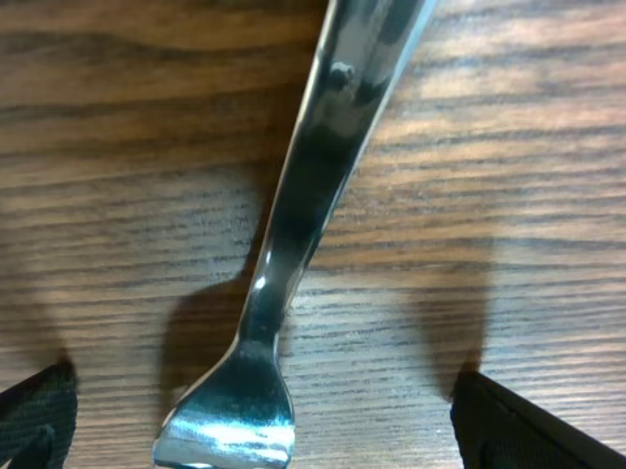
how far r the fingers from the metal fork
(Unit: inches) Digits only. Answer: 0.6
